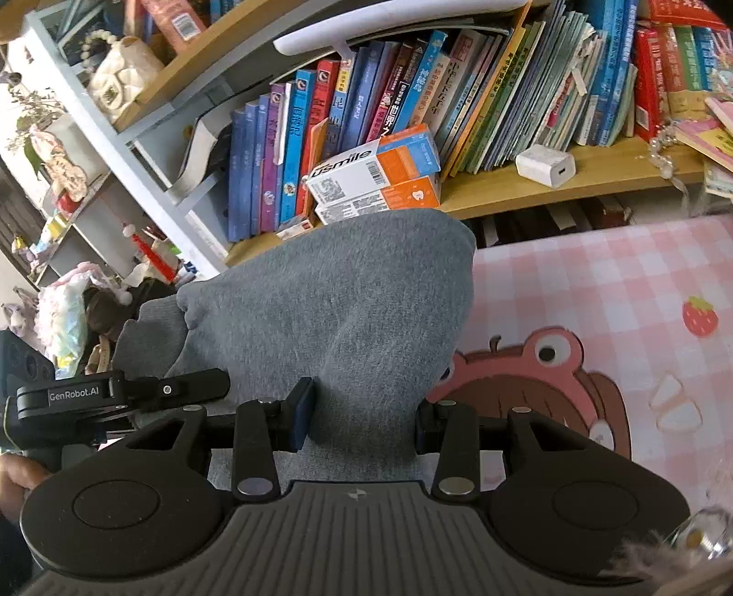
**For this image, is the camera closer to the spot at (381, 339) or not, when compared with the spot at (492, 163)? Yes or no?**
yes

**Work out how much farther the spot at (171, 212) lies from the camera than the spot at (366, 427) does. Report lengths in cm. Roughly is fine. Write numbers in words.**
thirty centimetres

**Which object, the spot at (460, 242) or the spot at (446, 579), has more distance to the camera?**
the spot at (460, 242)

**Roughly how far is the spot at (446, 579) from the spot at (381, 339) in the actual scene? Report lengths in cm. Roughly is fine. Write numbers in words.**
nine centimetres

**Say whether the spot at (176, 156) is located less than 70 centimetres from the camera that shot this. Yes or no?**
yes

